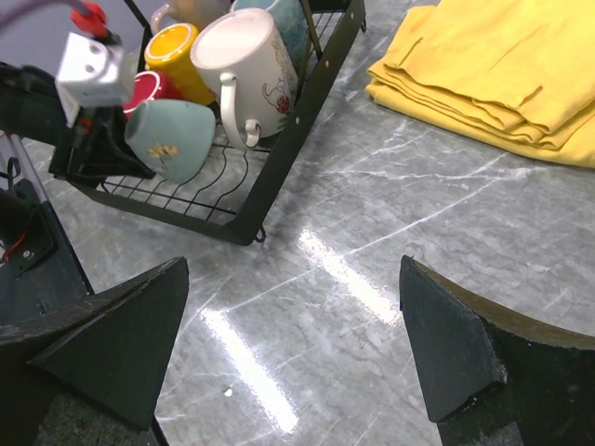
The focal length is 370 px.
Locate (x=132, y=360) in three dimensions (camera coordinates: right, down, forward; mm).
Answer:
(-49, 40, 103)

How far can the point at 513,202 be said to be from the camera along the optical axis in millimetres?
358

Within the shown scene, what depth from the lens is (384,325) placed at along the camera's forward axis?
33.8cm

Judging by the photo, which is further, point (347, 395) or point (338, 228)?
point (338, 228)

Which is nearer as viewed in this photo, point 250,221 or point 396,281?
point 396,281

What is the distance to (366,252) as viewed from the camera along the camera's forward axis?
1.242 feet

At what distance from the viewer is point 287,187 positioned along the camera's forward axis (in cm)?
45.1

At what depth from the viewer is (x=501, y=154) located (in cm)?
38.7

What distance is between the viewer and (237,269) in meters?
0.414

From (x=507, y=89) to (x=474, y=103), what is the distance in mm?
33

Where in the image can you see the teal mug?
(172, 139)

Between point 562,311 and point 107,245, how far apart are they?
524 millimetres

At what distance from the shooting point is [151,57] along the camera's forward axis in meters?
0.484

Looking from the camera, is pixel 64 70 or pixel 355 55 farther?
pixel 355 55

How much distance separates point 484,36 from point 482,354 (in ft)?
1.530

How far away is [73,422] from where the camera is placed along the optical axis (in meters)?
0.078

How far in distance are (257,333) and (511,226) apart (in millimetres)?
271

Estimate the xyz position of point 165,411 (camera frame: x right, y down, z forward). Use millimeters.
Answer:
(-138, 189, 360)

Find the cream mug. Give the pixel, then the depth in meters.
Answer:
(246,69), 0.384 meters

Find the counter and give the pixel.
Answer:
(371, 231)
